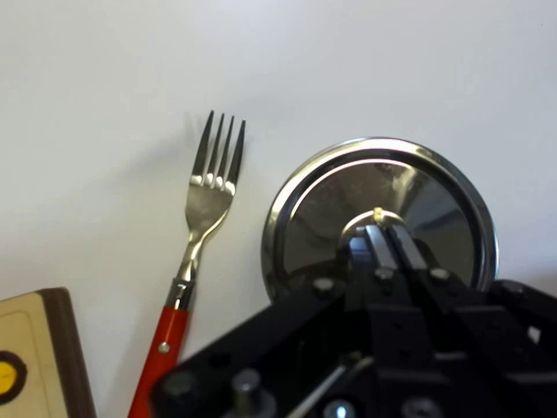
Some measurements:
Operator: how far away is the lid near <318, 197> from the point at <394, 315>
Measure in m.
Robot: About 0.097m
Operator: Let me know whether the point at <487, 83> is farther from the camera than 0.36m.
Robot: Nope
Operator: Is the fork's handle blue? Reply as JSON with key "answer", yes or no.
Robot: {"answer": "no"}
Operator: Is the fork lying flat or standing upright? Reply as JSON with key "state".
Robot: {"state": "lying flat"}
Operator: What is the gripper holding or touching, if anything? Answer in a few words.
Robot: the knob of a round metal lid
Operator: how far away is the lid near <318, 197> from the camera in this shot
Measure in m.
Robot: About 0.192m
